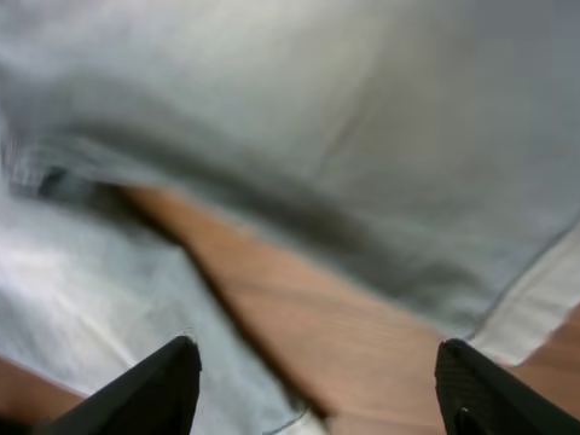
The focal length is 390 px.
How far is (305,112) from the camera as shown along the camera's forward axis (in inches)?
7.93

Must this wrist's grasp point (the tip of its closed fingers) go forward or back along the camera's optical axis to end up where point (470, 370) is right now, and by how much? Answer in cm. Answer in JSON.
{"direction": "back", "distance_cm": 2.2}

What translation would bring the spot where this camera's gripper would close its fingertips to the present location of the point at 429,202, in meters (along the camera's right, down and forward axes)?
(0.067, -0.042, 0.107)

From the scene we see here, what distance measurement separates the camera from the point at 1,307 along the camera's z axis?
1.232ft

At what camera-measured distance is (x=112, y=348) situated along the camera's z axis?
0.34 metres

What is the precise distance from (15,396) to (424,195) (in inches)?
19.93

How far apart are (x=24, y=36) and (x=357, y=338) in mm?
272

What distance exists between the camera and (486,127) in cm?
17.6

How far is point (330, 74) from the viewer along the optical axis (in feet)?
0.62

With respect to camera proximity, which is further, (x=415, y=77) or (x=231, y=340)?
(x=231, y=340)

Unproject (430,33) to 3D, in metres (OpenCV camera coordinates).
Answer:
(0.062, -0.081, 0.167)

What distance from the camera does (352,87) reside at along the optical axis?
18.8 centimetres

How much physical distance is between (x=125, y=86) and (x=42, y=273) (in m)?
0.19

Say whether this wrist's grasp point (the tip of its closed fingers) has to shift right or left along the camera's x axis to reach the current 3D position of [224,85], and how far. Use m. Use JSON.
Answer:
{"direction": "left", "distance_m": 0.041}

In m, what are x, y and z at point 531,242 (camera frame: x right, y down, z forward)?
(0.125, 0.013, 0.193)

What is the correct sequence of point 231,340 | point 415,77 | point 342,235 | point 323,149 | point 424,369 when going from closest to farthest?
point 415,77 → point 323,149 → point 342,235 → point 424,369 → point 231,340

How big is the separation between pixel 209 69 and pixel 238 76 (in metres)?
0.02

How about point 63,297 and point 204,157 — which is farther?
point 63,297

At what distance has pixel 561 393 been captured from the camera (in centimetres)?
22.9

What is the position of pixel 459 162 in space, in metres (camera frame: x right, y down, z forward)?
(0.084, -0.027, 0.187)

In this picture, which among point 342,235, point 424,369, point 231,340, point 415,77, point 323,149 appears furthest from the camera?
point 231,340

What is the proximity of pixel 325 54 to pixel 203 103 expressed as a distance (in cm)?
7.3

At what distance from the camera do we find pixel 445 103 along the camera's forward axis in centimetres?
17.7

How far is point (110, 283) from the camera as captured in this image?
1.018ft

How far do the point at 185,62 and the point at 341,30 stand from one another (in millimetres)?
85

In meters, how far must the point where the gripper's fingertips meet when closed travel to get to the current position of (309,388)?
0.22

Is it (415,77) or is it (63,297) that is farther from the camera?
(63,297)
